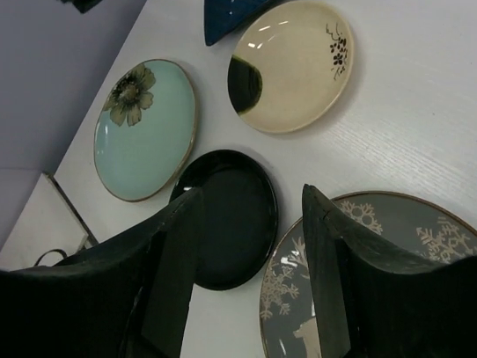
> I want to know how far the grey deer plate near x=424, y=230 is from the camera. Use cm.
It's roughly 27.4 centimetres from the lens.
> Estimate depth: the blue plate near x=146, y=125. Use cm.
About 48.8 centimetres.
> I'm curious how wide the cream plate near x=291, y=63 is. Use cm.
I'd estimate 14.9 centimetres.
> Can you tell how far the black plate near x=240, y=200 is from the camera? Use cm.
37.6 centimetres from the camera.
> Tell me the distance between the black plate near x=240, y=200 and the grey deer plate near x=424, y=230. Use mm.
I get 184 millimetres.
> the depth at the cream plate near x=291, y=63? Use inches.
Roughly 15.2 inches from the viewpoint.
